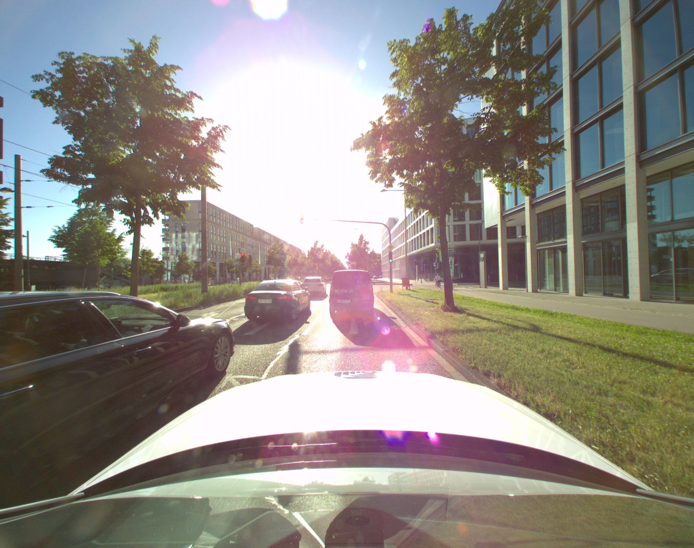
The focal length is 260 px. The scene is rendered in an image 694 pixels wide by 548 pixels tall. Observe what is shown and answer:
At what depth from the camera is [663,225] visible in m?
13.6

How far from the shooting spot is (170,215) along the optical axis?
12298 mm

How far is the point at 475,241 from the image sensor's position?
44180 millimetres

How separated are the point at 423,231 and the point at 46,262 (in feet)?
178

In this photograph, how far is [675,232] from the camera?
1330 centimetres

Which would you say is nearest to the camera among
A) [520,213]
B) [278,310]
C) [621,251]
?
[278,310]

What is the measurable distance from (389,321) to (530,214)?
62.8 feet

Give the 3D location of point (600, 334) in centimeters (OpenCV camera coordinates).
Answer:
(575, 142, 601)

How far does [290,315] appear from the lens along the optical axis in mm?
8834

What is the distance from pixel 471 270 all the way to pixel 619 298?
3399 cm

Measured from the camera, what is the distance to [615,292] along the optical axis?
18508 millimetres

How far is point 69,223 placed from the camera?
1184 inches

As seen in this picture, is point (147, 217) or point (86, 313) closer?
point (86, 313)

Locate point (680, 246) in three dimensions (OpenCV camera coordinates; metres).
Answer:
(16.60, -1.30, 13.13)

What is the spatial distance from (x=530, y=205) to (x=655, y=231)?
8.04m

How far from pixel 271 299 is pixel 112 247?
1954 centimetres

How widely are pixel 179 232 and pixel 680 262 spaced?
9542 cm

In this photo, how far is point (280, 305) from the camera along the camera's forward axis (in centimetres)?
827

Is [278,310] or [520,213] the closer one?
[278,310]

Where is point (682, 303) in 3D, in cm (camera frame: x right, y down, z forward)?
(1619, 148, 1271)

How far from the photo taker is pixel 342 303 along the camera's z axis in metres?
9.61

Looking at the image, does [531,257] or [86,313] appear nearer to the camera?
[86,313]

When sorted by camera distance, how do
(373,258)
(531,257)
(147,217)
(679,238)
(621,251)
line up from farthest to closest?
(373,258) → (531,257) → (621,251) → (679,238) → (147,217)
